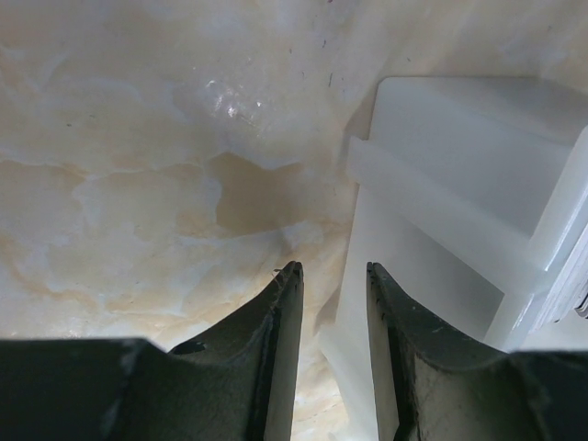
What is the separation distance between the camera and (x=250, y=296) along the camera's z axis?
0.15 meters

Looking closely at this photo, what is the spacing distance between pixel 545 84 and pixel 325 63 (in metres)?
0.11

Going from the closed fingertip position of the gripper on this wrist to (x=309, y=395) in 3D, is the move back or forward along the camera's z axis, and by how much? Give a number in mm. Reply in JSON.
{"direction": "forward", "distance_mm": 68}

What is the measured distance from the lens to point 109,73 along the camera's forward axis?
9.6 cm

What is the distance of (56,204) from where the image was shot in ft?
0.35

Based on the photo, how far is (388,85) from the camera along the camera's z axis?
0.422ft

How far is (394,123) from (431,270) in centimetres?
4.9

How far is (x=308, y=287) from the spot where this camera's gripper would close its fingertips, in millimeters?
24

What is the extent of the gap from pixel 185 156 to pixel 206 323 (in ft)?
0.22

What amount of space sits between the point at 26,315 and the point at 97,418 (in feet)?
0.34

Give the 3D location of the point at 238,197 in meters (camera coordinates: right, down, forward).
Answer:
(-0.017, -0.007, 0.130)

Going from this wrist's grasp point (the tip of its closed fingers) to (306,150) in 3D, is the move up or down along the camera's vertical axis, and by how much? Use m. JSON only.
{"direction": "up", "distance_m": 0.043}

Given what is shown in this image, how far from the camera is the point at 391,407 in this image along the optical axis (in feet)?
0.27

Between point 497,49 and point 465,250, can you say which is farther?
point 497,49

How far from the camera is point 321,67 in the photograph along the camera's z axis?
0.12m

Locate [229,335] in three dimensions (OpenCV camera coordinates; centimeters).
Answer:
(-1.3, 2.3, 8.1)

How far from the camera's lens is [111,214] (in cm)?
11.3

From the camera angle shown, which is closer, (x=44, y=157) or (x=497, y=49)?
(x=44, y=157)

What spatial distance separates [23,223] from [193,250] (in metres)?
0.04

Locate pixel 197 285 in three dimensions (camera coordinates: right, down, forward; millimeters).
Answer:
(-33, 22, 140)

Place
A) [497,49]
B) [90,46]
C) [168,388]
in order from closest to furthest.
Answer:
1. [168,388]
2. [90,46]
3. [497,49]

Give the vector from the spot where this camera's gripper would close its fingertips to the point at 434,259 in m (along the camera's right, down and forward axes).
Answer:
(0.029, -0.007, -0.028)

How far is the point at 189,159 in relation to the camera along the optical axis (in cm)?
11.6

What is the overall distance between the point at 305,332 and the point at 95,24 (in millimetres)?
143

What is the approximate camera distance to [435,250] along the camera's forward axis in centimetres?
12.0

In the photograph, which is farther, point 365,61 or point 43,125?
point 365,61

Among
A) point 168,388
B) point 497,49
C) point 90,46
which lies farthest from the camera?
point 497,49
